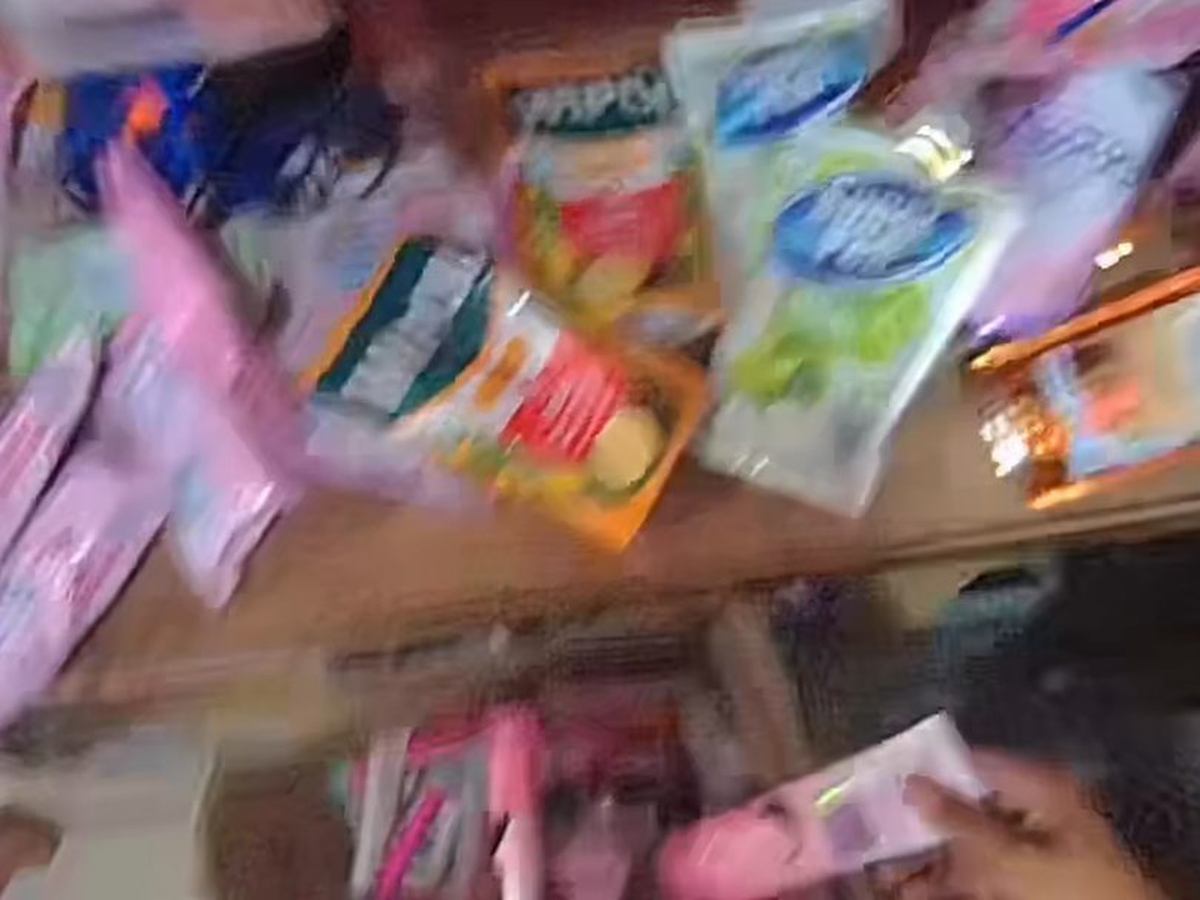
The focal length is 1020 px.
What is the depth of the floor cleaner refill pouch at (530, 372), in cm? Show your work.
Opposite edges: (354, 301), (676, 467)
True span ≈ 22.2 cm
Span in pixels = √((676 - 354)² + (467 - 301)²) = 362 px
Depth = focal length × true span / span in pixels = 1020 × 22.2 / 362 = 62.6 cm
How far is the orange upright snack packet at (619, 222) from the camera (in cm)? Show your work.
Opposite edges: (630, 66), (677, 347)
True span ≈ 19.5 cm
Span in pixels = √((677 - 630)² + (347 - 66)²) = 285 px
Depth = focal length × true span / span in pixels = 1020 × 19.5 / 285 = 69.8 cm
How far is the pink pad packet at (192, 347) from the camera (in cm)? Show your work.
Opposite edges: (111, 144), (257, 543)
True span ≈ 25.5 cm
Span in pixels = √((257 - 111)² + (543 - 144)²) = 425 px
Depth = focal length × true span / span in pixels = 1020 × 25.5 / 425 = 61.2 cm
